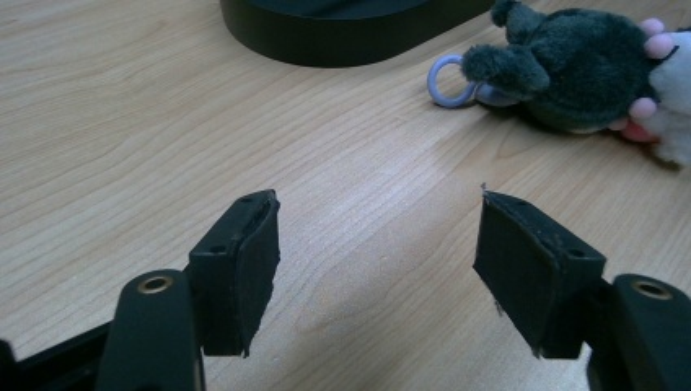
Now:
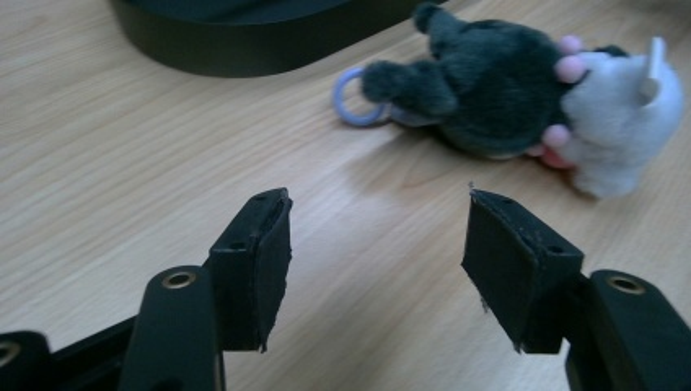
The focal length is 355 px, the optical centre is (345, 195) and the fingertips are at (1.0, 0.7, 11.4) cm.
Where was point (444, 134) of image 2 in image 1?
[530, 111]
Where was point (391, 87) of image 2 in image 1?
[493, 66]
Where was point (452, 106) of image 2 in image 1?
[546, 83]
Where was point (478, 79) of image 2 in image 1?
[570, 58]
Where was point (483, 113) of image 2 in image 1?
[575, 88]
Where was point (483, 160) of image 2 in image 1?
[566, 135]
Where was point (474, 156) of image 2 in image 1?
[557, 131]
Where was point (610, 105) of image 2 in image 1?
out of view
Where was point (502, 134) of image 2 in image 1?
[593, 107]
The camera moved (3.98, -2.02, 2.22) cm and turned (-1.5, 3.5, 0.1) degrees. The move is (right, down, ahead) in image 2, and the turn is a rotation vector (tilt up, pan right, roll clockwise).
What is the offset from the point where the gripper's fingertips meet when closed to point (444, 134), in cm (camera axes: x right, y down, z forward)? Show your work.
Match in image 1: (530, 111)
Lens distortion: small
With the camera's turn undone = (530, 111) rotated by (1.5, -3.5, -0.1) degrees = (504, 103)
Disparity in x = 504 − 444 = 60 px
Pixels from centre = 504 − 345 = 159 px
Depth = (focal length × move right − pixels from centre × move ahead) / disparity = (355 × 3.98 − 159 × 2.22) / 60 = (1412.9 − 352.98) / 60 = 1059.92 / 60 = 17.7 cm
Right of the camera = (x − centre x) × depth / focal length = (444 − 345) × 17.7 / 355 = 4.9 cm
Down from the camera = (y − centre y) × depth / focal length = (134 − 195) × 17.7 / 355 = -3.0 cm
Offset = (right, down, depth) − fingertips = (4.9, -3.0, 17.7) − (1.0, 0.7, 11.4) = (3.9, -3.7, 6.3) cm
Between the fingers? no
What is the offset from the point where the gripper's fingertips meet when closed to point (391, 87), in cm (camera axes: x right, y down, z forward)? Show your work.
Match in image 1: (493, 66)
Lens distortion: small
With the camera's turn undone = (493, 66) rotated by (1.5, -3.5, -0.1) degrees = (469, 58)
Disparity in x = 469 − 391 = 78 px
Pixels from centre = 469 − 345 = 124 px
Depth = (focal length × move right − pixels from centre × move ahead) / disparity = (355 × 3.98 − 124 × 2.22) / 78 = (1412.9 − 275.28) / 78 = 1137.62 / 78 = 14.6 cm
Right of the camera = (x − centre x) × depth / focal length = (391 − 345) × 14.6 / 355 = 1.9 cm
Down from the camera = (y − centre y) × depth / focal length = (87 − 195) × 14.6 / 355 = -4.4 cm
Offset = (right, down, depth) − fingertips = (1.9, -4.4, 14.6) − (1.0, 0.7, 11.4) = (0.9, -5.1, 3.2) cm
Between the fingers? no
